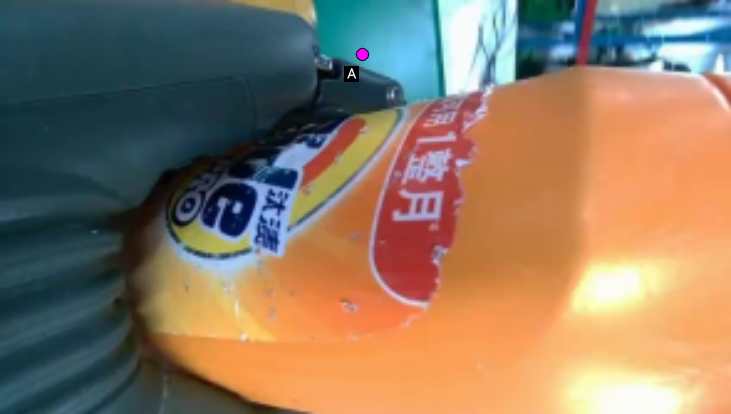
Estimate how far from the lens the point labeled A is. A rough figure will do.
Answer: Somewhere near 48 centimeters.
